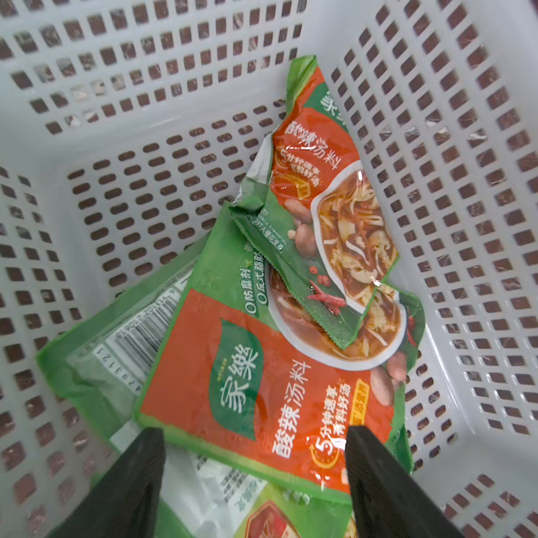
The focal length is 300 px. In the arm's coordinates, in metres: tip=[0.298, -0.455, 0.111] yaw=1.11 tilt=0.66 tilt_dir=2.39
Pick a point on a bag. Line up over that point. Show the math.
Bag: at (256, 393)
Going straight down, the gripper lands at: (232, 399)
Error right in the image: about 0.012 m
Error up in the image: about 0.001 m
Image right, in the arm's axes = (cos(yaw), sin(yaw)) = (cos(1.11), sin(1.11)) = (0.445, 0.896)
Image up, in the arm's axes = (-sin(yaw), cos(yaw)) = (-0.896, 0.445)
Move = error right * image right + error up * image up = 0.012 * (0.445, 0.896) + 0.001 * (-0.896, 0.445) = (0.004, 0.011) m
New position = tip + move = (0.298, -0.455) + (0.004, 0.011) = (0.302, -0.444) m
Length of the move = sqrt(0.004^2 + 0.011^2) = 0.012 m
Lined up already (within 0.02 m)? 0.012 < 0.02, so yes
